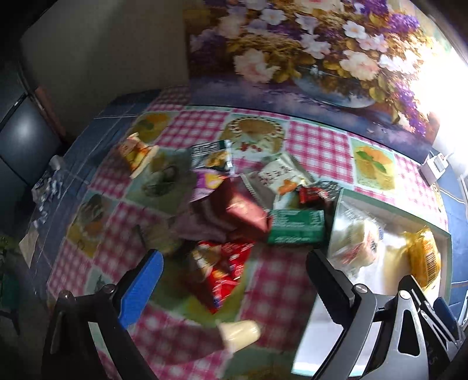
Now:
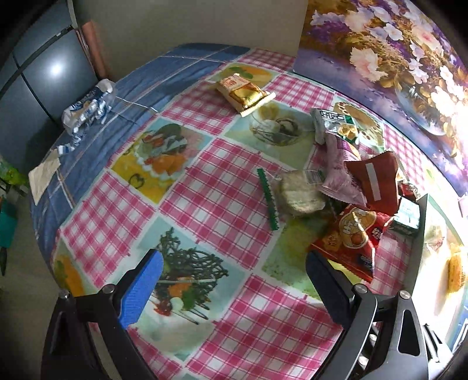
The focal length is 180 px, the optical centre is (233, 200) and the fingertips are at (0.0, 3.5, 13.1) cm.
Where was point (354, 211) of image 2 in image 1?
[197, 249]
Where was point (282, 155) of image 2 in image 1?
[161, 205]
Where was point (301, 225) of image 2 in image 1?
[174, 263]
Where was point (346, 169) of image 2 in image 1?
[191, 210]
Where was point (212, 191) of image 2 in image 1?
[118, 246]
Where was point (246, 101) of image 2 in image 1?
[133, 164]
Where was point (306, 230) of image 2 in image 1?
[177, 266]
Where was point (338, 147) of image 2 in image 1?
[193, 186]
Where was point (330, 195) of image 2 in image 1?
[182, 237]
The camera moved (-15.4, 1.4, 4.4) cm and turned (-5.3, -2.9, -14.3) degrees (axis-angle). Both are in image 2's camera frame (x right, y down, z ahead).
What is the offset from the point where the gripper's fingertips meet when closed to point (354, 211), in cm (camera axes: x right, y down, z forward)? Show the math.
Same point in image 1: (197, 249)
Lens distortion: too large to triangulate
Depth ≈ 14.3 cm
Right of the camera ≈ 11.5 cm
Down from the camera ≈ 1.1 cm
Offset = (right, down, depth) − fingertips = (11.5, 1.1, 14.3) − (0.0, 3.5, 13.1) = (11.5, -2.4, 1.2) cm
If I closed now, would that point be between the fingertips? no
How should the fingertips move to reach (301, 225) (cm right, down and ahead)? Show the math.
Same point in image 1: (174, 263)
Lens distortion: too large to triangulate
Depth ≈ 18.0 cm
Right of the camera ≈ 7.3 cm
Down from the camera ≈ 2.7 cm
Offset = (right, down, depth) − fingertips = (7.3, 2.7, 18.0) − (0.0, 3.5, 13.1) = (7.3, -0.8, 4.9) cm
If I closed now, would that point be between the fingertips? no
